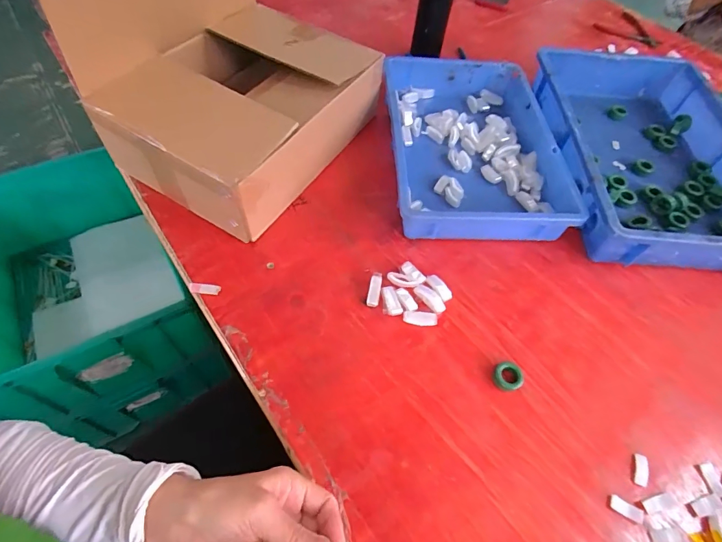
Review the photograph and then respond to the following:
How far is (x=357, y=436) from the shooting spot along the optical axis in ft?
1.329

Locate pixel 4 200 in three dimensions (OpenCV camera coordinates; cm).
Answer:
(-89.0, -17.6, 100.4)

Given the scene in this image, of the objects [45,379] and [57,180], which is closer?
[45,379]

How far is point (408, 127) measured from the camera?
26.42 inches

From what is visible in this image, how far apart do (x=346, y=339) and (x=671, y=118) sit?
2.492 feet

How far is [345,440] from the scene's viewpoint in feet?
1.321

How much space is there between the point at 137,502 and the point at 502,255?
0.476m

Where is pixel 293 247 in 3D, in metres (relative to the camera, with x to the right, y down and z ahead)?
(-0.090, -0.031, 0.534)

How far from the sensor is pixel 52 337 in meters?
0.938

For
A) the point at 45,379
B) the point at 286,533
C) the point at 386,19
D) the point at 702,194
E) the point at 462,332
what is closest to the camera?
the point at 286,533

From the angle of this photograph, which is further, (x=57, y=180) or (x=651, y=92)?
(x=57, y=180)

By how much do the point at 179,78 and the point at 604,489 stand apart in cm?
68.6

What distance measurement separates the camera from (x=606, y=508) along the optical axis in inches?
15.18

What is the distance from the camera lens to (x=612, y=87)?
30.34 inches

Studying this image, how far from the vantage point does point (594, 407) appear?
441 millimetres

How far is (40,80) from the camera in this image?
1796mm

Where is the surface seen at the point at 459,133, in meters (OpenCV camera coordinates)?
(0.163, -0.227, 0.662)

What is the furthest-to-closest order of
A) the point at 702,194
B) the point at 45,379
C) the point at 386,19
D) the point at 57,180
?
the point at 57,180, the point at 386,19, the point at 45,379, the point at 702,194

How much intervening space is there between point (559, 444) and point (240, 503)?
1.047ft

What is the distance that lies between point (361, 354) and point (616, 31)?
106.6 centimetres

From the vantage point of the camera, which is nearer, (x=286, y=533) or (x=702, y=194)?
(x=286, y=533)

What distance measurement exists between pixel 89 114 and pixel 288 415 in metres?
0.439

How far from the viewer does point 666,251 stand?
20.68 inches
